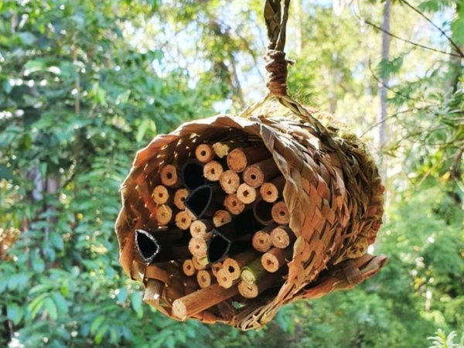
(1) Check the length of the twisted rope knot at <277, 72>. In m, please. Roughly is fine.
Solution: Approximately 0.04 m
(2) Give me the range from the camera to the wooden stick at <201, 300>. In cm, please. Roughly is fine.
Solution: Approximately 80 cm
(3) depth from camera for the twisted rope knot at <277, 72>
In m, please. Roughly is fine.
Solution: Approximately 0.88 m
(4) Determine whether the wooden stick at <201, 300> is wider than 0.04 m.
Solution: No
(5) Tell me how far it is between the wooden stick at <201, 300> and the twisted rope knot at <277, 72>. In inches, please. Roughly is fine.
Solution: Approximately 9 in
